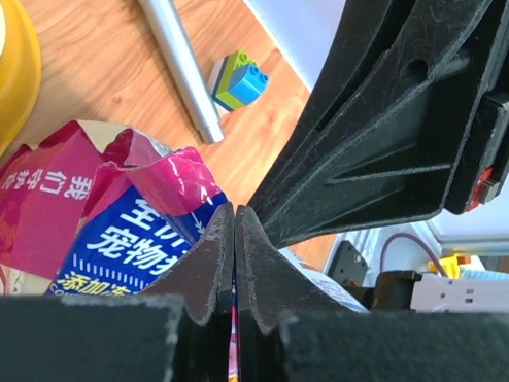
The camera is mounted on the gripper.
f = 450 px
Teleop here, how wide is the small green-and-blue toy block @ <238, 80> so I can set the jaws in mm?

66

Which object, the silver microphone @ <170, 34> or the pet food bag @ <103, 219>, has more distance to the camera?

silver microphone

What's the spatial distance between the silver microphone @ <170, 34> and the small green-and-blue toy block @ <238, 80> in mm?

90

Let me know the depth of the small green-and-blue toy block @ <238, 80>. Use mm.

497

